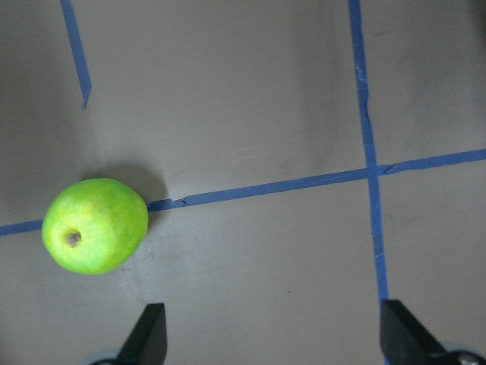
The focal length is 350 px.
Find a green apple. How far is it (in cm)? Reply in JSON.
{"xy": [95, 224], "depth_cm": 27.0}
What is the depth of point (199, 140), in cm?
32.1
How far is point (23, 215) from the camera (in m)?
0.339
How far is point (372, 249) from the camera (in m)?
0.344
